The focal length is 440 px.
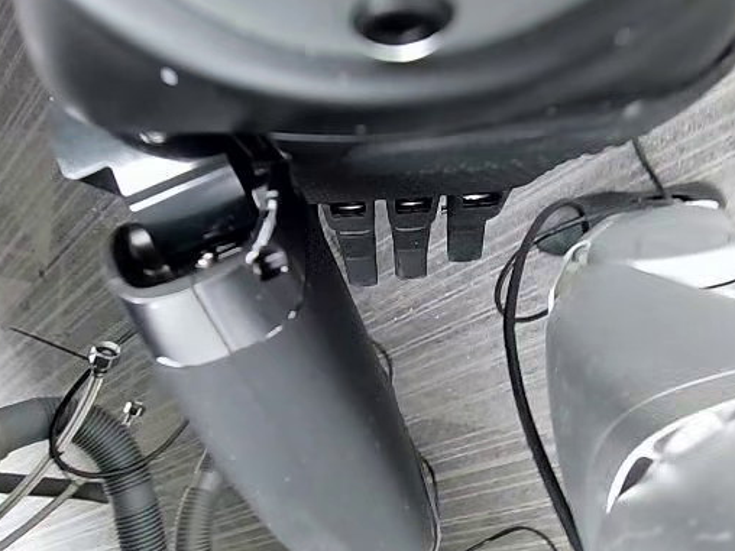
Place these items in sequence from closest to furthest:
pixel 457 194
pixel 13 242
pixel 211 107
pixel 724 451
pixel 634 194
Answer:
1. pixel 211 107
2. pixel 457 194
3. pixel 724 451
4. pixel 634 194
5. pixel 13 242

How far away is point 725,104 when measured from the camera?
1.727 ft

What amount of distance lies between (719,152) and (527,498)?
1.895 ft

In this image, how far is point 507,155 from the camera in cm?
6.7

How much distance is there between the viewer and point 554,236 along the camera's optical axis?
0.613m

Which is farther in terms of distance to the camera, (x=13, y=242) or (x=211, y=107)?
(x=13, y=242)

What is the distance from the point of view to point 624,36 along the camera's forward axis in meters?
0.050

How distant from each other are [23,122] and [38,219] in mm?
203

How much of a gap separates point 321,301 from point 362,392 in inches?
0.91

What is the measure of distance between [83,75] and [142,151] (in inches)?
0.54

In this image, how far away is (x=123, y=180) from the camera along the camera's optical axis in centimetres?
6.4

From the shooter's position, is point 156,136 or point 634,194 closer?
point 156,136

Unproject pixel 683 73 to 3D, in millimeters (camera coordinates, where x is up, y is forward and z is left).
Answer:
(24, 56, -38)

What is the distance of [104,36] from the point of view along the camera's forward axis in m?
0.046

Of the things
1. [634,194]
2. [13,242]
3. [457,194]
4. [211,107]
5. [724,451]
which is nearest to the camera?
[211,107]

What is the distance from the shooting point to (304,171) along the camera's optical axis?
0.232ft

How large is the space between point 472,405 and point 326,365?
698mm

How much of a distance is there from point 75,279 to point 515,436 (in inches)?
38.73

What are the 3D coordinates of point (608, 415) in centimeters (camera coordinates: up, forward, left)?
(-5.9, 18.3, -10.1)

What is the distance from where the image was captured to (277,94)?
0.166 feet

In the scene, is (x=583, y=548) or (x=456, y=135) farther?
(x=583, y=548)

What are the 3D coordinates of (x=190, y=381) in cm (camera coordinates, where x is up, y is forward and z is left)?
(-1.8, 7.2, 3.0)

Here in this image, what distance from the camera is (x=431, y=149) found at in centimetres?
6.5
